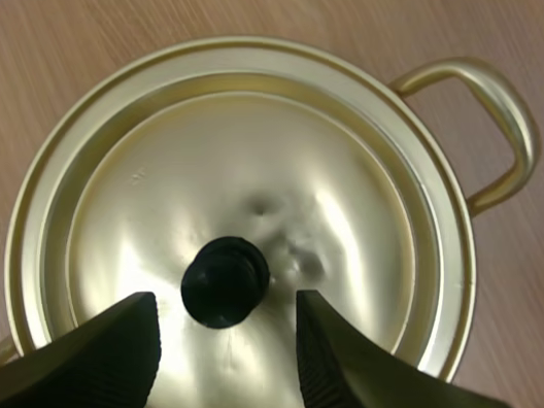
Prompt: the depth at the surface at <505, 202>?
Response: That's 209 millimeters.

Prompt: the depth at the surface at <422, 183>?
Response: That's 142 millimeters.

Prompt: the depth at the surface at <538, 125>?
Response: That's 209 millimeters.

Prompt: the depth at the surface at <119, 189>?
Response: That's 154 millimeters.

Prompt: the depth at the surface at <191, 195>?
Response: That's 152 millimeters.

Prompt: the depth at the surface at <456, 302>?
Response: That's 143 millimeters.

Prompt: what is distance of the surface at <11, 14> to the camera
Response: It's roughly 220 millimeters from the lens.

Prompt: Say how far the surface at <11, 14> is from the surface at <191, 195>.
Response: That's roughly 168 millimeters.

